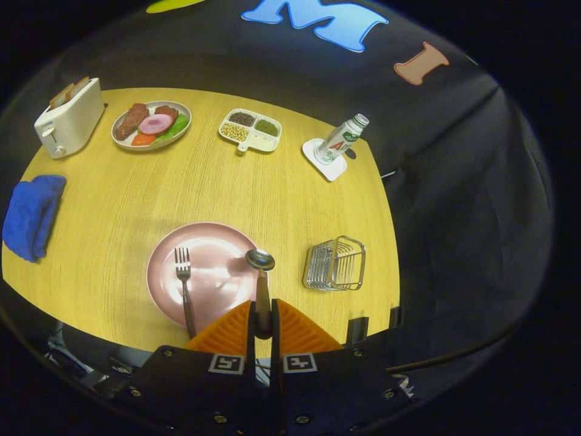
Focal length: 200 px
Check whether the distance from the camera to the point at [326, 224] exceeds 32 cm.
Yes

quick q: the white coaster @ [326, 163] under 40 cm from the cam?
No

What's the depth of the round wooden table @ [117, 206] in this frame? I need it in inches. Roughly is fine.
10 in

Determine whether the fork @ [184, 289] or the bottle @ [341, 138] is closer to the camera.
The fork

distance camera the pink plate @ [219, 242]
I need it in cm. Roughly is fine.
32 cm

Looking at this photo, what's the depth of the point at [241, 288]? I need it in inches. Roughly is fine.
12 in

